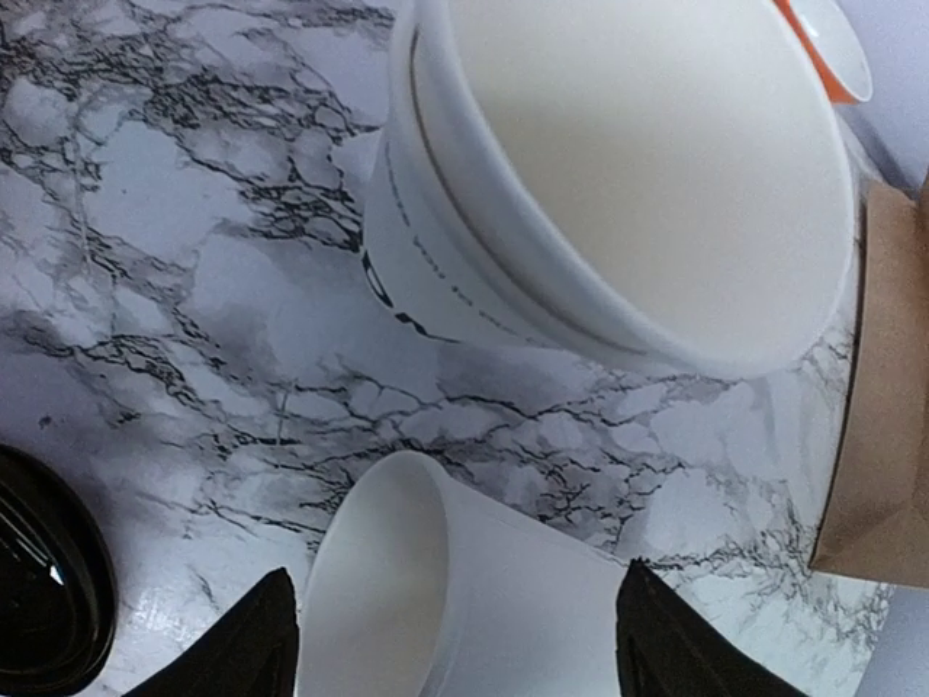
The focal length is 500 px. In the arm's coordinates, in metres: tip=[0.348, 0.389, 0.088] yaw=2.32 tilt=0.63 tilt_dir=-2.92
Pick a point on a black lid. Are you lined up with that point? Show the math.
Black lid: at (55, 569)
Going straight down, the gripper lands at: (457, 598)
Gap right in the image: about -0.100 m
Gap up in the image: about -0.006 m (measured in the arm's xy plane; from this camera angle, the point appears above the landing spot)
Image right, in the arm's axes = (cos(yaw), sin(yaw)) = (cos(2.32), sin(2.32)) = (-0.681, 0.732)
Image up, in the arm's axes = (-sin(yaw), cos(yaw)) = (-0.732, -0.681)
Move = gap right * image right + gap up * image up = -0.100 * (-0.681, 0.732) + (-0.006) * (-0.732, -0.681) = (0.072, -0.069) m
Target = tip + move = (0.348, 0.389) + (0.072, -0.069) = (0.420, 0.320) m
Distance to move = sqrt(0.072^2 + (-0.069)^2) = 0.100 m
Lined up (within 0.02 m)? 0.100 >= 0.02, so no
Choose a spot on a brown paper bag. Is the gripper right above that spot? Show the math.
Brown paper bag: at (873, 487)
Going straight down, the gripper lands at: (457, 598)
Gap right in the image: about 0.309 m
Gap up in the image: about -0.033 m (measured in the arm's xy plane; from this camera angle, the point appears above the landing spot)
Image right, in the arm's axes = (cos(yaw), sin(yaw)) = (cos(2.32), sin(2.32)) = (-0.681, 0.732)
Image up, in the arm's axes = (-sin(yaw), cos(yaw)) = (-0.732, -0.681)
Move = gap right * image right + gap up * image up = 0.309 * (-0.681, 0.732) + (-0.033) * (-0.732, -0.681) = (-0.186, 0.249) m
Target = tip + move = (0.348, 0.389) + (-0.186, 0.249) = (0.162, 0.638) m
Distance to move = sqrt((-0.186)^2 + 0.249^2) = 0.311 m
Lined up (within 0.02 m)? 0.311 >= 0.02, so no
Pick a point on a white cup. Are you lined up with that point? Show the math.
White cup: at (533, 628)
Going straight down, the gripper lands at: (457, 598)
Gap right in the image: about 0.017 m
Gap up in the image: about -0.011 m
Image right, in the arm's axes = (cos(yaw), sin(yaw)) = (cos(2.32), sin(2.32)) = (-0.681, 0.732)
Image up, in the arm's axes = (-sin(yaw), cos(yaw)) = (-0.732, -0.681)
Move = gap right * image right + gap up * image up = 0.017 * (-0.681, 0.732) + (-0.011) * (-0.732, -0.681) = (-0.004, 0.020) m
Target = tip + move = (0.348, 0.389) + (-0.004, 0.020) = (0.344, 0.409) m
Distance to move = sqrt((-0.004)^2 + 0.020^2) = 0.02040 m
Lined up (within 0.02 m)? 0.02040 >= 0.02, so no
